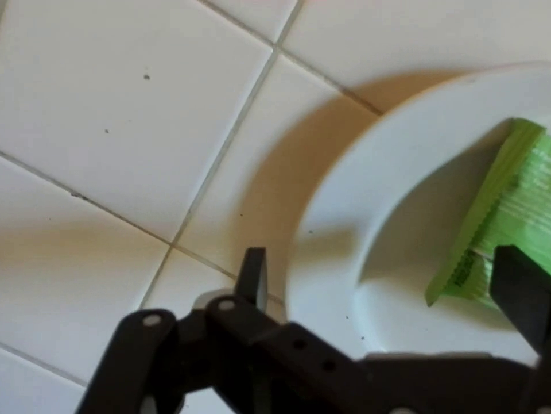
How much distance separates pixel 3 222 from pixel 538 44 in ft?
0.903

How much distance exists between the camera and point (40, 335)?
25.6 centimetres

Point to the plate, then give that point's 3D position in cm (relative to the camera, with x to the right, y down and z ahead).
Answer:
(430, 123), at (6.5, -3.5, 17.4)

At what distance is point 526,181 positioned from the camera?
0.561ft

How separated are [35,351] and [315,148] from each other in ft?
0.680

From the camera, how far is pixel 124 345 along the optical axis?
0.328ft

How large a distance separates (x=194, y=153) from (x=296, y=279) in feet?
0.260

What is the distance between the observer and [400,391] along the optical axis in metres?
0.075

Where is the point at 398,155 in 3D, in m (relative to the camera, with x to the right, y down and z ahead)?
(0.054, -0.022, 0.181)

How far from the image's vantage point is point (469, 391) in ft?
0.273

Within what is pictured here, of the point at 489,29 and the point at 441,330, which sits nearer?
the point at 489,29

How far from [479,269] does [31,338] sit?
25.2 centimetres

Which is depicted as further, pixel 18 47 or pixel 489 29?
pixel 18 47

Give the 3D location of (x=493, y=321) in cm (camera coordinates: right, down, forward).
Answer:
(11.5, 6.1, 21.6)

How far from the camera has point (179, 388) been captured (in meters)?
0.114

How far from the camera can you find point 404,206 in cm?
19.7

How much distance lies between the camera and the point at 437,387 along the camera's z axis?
0.085 m

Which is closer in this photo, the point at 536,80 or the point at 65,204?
the point at 536,80
